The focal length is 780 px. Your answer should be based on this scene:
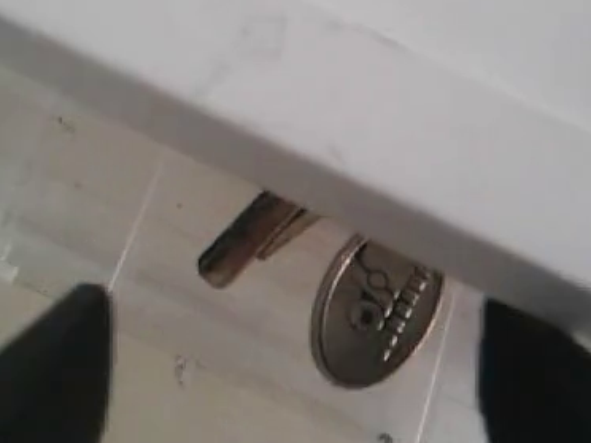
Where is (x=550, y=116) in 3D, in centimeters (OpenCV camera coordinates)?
(3.3, -1.4, 10.1)

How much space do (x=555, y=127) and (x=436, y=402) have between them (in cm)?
24.3

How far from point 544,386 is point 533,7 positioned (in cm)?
5.2

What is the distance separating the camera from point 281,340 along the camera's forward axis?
32.2cm

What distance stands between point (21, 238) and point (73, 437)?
22.5cm

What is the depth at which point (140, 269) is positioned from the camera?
318mm

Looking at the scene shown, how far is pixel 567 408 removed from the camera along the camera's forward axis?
90mm

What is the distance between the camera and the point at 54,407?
97 mm

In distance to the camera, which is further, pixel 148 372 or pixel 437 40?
pixel 148 372

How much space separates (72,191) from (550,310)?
9.87 inches

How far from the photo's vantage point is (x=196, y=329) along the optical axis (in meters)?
0.32

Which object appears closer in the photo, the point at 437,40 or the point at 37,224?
the point at 437,40

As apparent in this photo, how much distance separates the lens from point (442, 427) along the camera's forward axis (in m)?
0.33

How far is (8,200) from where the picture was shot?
0.32m

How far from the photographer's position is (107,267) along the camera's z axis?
31.6cm

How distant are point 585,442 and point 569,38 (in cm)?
5.4

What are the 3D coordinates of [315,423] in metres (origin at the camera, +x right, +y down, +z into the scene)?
(0.008, 0.078, 0.316)

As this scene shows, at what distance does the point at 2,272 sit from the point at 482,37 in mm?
250

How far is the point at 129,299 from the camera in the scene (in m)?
0.32

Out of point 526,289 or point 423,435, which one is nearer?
point 526,289

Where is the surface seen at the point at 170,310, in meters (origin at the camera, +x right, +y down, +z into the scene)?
(-0.049, 0.035, 0.316)
